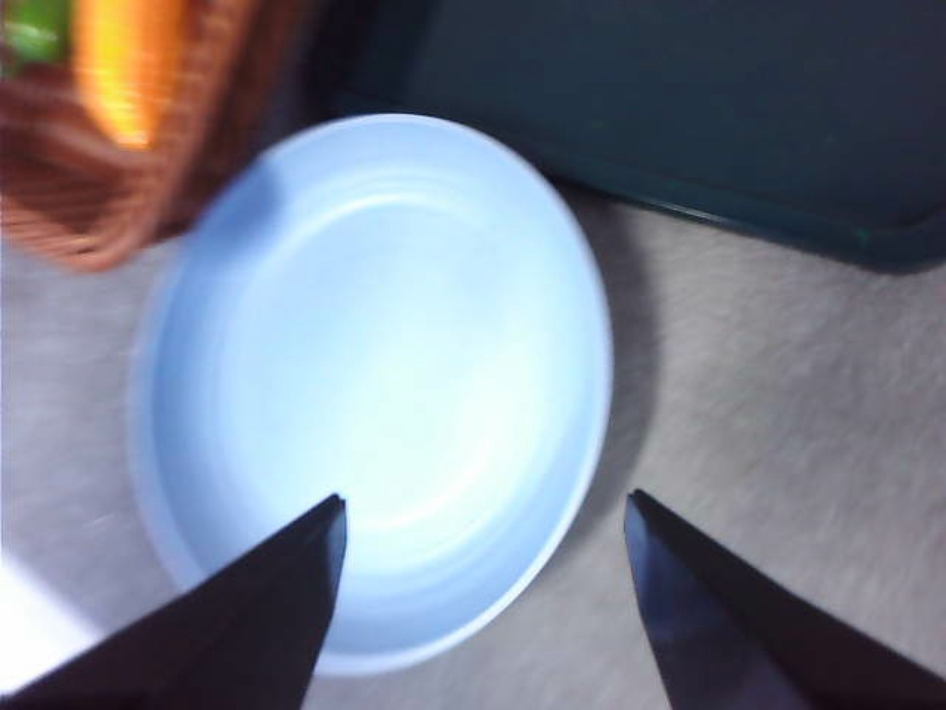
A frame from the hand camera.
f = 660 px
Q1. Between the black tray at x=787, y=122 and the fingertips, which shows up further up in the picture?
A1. The black tray at x=787, y=122.

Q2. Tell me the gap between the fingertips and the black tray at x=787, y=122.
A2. About 18 centimeters.

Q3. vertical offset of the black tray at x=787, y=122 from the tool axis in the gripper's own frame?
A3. Up: 6 centimeters.

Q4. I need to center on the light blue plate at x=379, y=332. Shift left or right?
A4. Left.

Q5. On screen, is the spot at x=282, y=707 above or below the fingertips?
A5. Below.

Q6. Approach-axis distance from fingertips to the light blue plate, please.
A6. About 16 centimeters.

